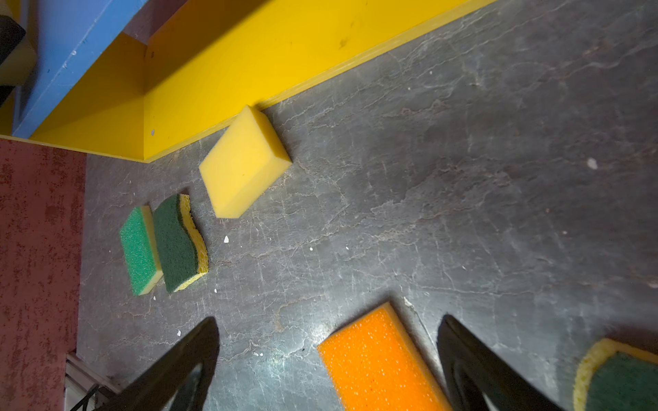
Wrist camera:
Question: Can you tell me how I should move the hand, sideways, vertically and forward or back, to get to the yellow sponge near (247, 159)? Answer in a sentence.
Answer: Travel 0.080 metres to the left, 0.019 metres up and 0.165 metres forward.

Question: What's the sideways correction so the jaws line up with the bright green sponge near (138, 234)? Tell me briefly.
Answer: Probably 0.294 metres to the left.

Question: Based on the wrist camera, what up or down move of the end effector aligns it with the blue board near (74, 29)? Tell me briefly.
Answer: 0.118 metres up in the tool frame.

